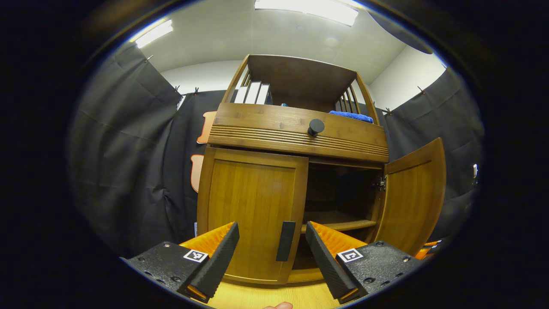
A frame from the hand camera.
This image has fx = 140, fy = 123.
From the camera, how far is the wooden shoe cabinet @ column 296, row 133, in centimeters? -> 35.9 centimeters
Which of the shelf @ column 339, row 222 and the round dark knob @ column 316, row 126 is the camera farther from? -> the shelf
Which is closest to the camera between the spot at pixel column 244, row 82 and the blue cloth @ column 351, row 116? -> the blue cloth @ column 351, row 116
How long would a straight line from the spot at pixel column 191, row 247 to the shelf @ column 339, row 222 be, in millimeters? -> 465 millimeters
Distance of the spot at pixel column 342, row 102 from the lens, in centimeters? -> 75.0 centimeters
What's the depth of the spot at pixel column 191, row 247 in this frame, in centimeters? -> 7.5 centimeters
